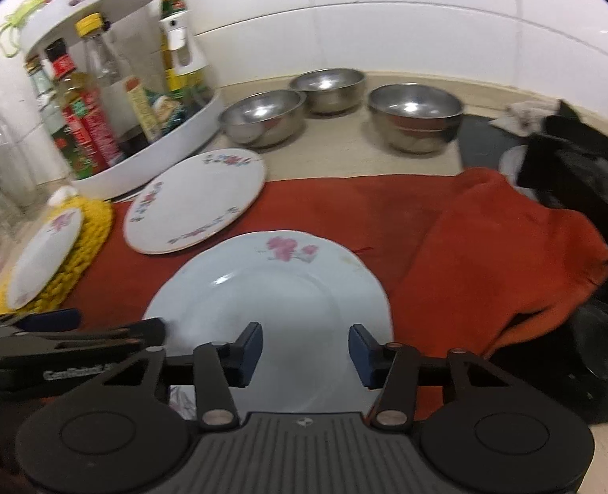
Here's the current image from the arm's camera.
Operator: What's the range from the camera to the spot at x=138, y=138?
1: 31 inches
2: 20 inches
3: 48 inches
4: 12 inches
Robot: 4
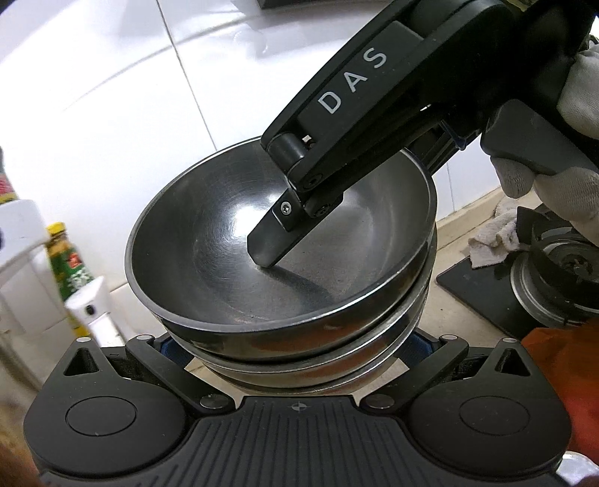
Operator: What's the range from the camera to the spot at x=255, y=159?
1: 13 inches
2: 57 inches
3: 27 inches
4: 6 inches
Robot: 4
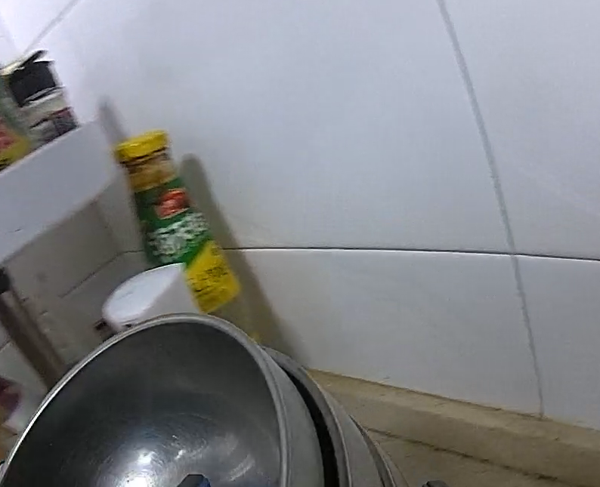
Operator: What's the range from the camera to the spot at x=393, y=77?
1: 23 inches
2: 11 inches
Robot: 2
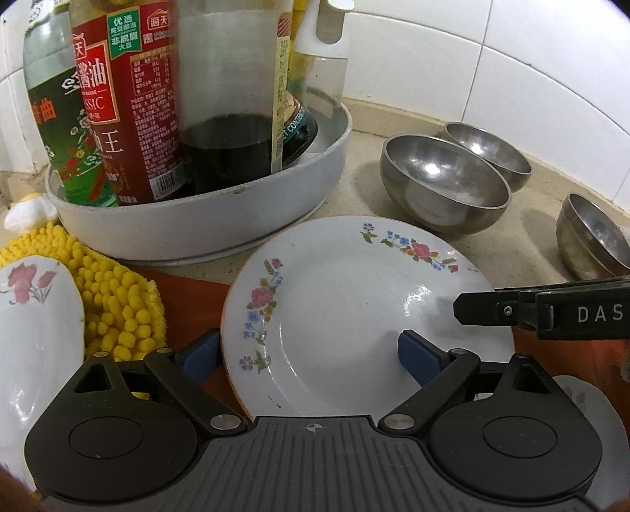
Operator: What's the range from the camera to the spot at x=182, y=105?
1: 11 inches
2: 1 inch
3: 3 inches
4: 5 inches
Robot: 4
